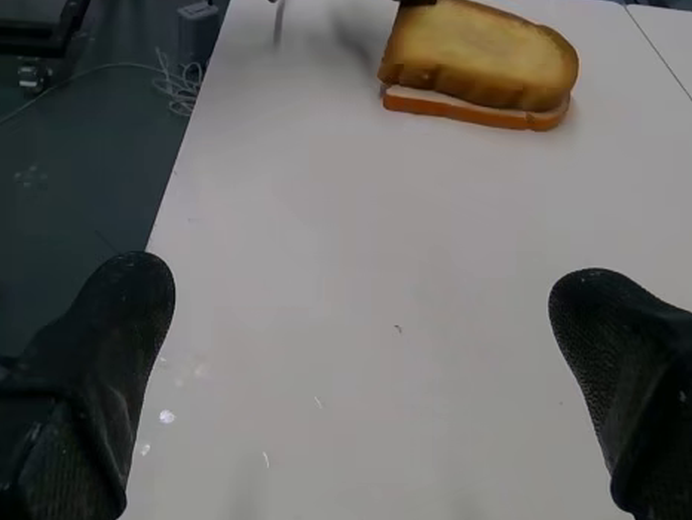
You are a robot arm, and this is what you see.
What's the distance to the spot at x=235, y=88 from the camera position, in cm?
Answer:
Maybe 39.1 cm.
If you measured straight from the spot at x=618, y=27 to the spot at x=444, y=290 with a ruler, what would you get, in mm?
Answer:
Close to 387 mm.
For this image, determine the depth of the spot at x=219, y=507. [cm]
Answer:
Around 21.1 cm.
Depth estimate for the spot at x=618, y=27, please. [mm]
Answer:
The spot at x=618, y=27 sits about 543 mm away.
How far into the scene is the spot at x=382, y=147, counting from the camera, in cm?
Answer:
37.3 cm from the camera.
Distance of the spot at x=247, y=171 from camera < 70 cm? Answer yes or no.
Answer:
yes
